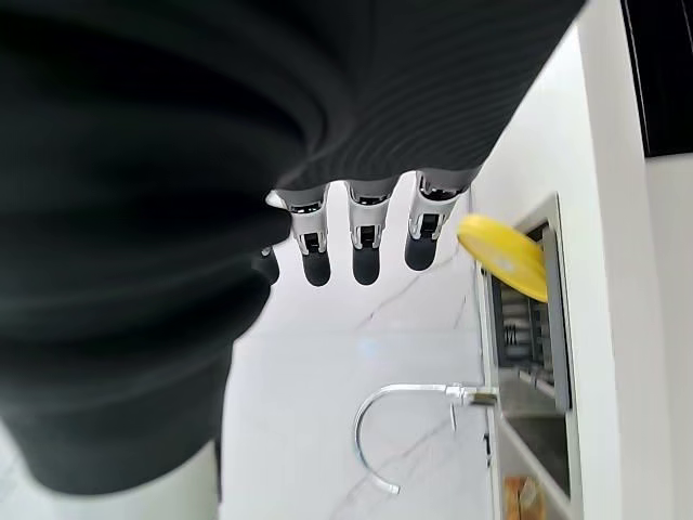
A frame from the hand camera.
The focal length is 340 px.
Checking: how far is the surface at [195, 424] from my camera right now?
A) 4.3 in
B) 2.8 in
B)
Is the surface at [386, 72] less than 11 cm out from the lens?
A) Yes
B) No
A)
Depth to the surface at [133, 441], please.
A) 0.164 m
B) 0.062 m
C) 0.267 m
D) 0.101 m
B)
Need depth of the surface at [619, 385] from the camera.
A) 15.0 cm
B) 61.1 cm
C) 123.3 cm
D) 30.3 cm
D)
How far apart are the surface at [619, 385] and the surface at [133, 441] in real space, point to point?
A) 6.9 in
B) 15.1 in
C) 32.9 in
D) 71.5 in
B)
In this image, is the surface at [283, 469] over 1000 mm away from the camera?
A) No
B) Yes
A)
